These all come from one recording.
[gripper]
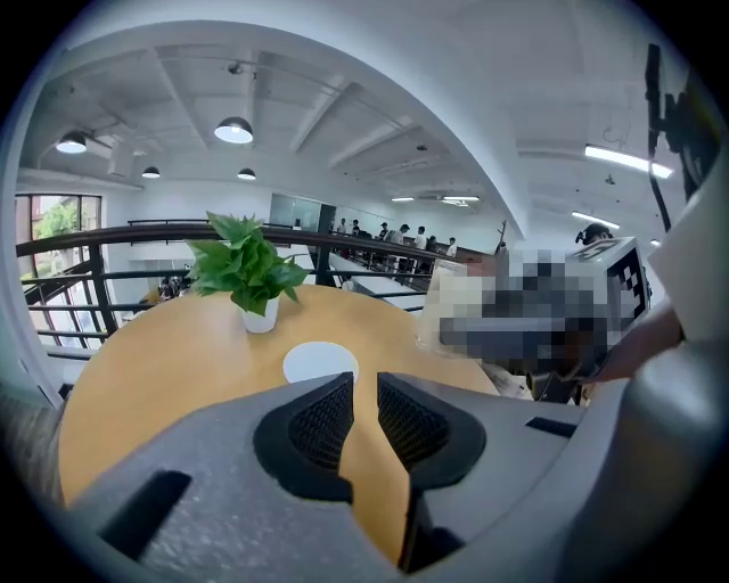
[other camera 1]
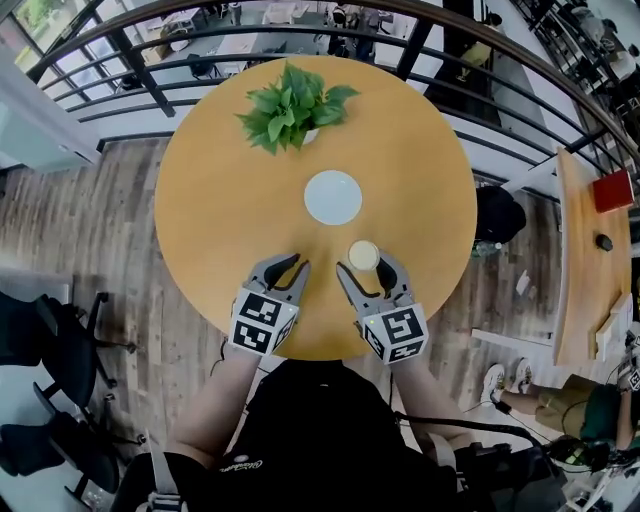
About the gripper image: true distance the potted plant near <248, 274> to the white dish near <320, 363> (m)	0.23
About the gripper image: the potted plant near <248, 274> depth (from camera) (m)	0.29
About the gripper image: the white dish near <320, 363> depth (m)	0.33
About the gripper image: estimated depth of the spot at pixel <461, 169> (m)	3.50
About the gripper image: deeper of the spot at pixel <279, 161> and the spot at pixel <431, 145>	spot at pixel <279, 161>
